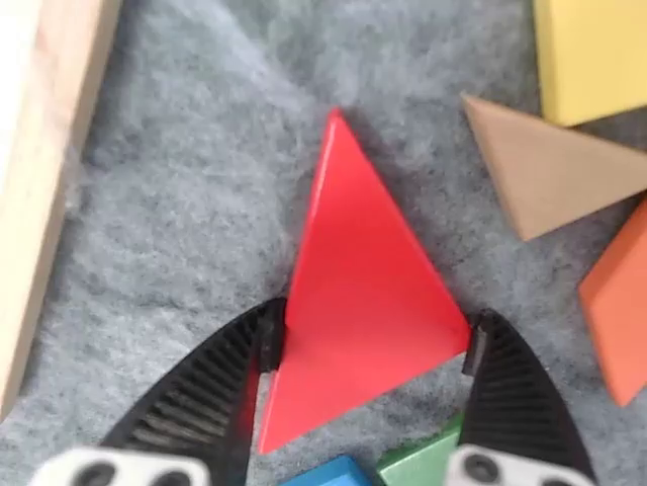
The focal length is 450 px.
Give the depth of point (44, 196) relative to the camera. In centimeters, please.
About 9.4 cm.
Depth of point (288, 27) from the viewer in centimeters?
About 8.8 cm.
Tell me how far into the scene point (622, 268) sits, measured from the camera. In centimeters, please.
About 10.2 cm.
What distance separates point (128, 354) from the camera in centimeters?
About 12.4 cm.
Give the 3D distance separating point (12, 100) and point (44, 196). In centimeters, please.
About 2.1 cm.
